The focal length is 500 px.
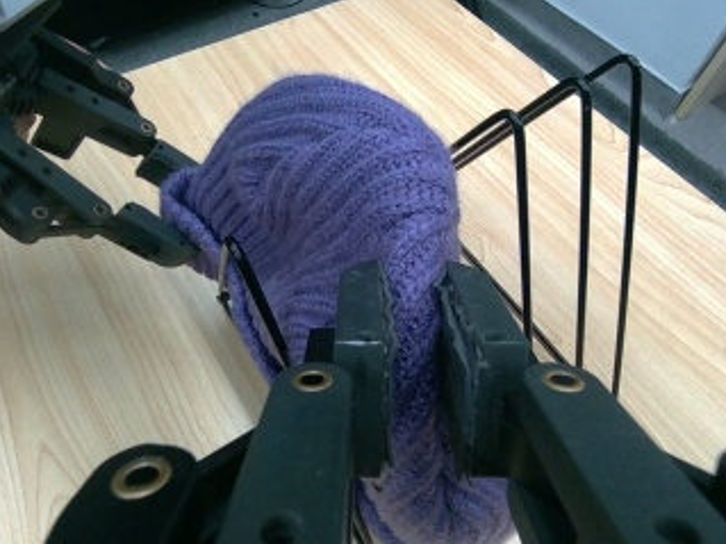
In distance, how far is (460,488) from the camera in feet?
0.310

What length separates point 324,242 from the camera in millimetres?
138

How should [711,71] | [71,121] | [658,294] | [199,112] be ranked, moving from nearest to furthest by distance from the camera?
[71,121] → [658,294] → [199,112] → [711,71]

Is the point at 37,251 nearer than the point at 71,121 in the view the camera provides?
No

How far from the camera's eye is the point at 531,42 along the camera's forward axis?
1.471 metres

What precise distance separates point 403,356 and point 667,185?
37.6 centimetres

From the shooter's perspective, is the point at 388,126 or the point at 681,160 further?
the point at 681,160

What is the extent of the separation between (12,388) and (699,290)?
43.5 centimetres

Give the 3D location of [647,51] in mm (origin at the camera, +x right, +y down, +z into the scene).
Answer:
(722, -561, 1237)

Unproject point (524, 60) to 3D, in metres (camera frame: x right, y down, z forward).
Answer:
(0.149, -0.196, 0.453)

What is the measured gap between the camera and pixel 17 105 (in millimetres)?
202

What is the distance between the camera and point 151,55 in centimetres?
140.1

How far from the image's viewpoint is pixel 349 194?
4.84 inches

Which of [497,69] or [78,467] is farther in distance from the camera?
[497,69]

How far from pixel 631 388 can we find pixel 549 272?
8.8 centimetres

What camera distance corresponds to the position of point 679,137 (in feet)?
4.032

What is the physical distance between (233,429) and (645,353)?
252 mm

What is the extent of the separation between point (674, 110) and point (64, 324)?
1.428m

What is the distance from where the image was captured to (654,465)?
54mm

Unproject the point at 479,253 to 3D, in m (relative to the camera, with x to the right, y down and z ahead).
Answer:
(0.080, -0.013, 0.341)

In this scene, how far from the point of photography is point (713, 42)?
1105mm

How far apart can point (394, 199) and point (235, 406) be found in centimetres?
20.9

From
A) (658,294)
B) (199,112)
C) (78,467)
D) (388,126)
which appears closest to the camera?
(388,126)
